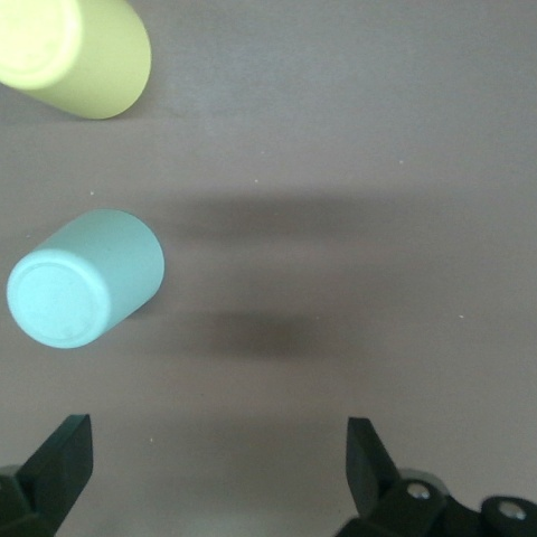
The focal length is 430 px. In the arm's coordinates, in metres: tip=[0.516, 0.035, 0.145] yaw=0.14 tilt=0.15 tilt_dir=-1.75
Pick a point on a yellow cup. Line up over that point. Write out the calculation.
Yellow cup: at (76, 55)
Going straight down, the gripper lands at: (244, 300)
Gap right in the image ≈ -0.071 m
Gap up in the image ≈ 0.145 m
Image right, in the arm's axes = (cos(yaw), sin(yaw)) = (cos(0.14), sin(0.14)) = (0.990, 0.140)
Image up, in the arm's axes = (-sin(yaw), cos(yaw)) = (-0.140, 0.990)
Move = gap right × image right + gap up × image up = -0.071 × (0.990, 0.140) + 0.145 × (-0.140, 0.990) = (-0.091, 0.134) m
New position = tip + move = (0.516, 0.035) + (-0.091, 0.134) = (0.425, 0.169) m
Distance to move = √((-0.091)² + 0.134²) = 0.162 m
Already lined up (within 0.02 m)? 0.162 ≥ 0.02, so no
